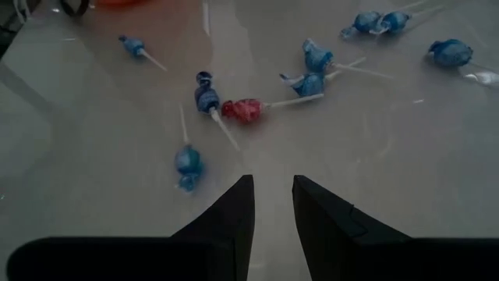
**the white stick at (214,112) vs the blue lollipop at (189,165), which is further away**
the white stick

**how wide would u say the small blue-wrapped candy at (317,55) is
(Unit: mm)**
20 millimeters

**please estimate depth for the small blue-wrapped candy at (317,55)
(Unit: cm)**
22.0 centimeters

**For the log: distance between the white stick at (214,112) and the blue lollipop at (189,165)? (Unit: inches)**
2.0 inches

